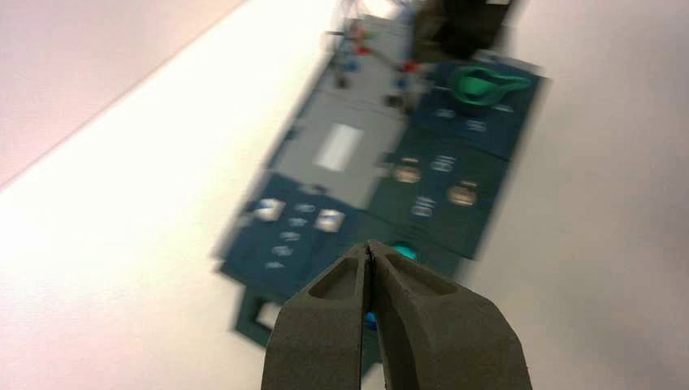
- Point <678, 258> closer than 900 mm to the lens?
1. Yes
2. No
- 1
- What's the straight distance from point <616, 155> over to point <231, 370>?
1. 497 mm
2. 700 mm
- 1
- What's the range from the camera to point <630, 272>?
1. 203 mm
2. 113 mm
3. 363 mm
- 3
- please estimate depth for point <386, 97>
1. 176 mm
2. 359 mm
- 2
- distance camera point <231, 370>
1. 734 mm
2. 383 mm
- 2
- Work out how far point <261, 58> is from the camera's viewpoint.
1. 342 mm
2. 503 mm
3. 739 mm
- 2
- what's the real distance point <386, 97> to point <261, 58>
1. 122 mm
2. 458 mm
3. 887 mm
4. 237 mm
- 4
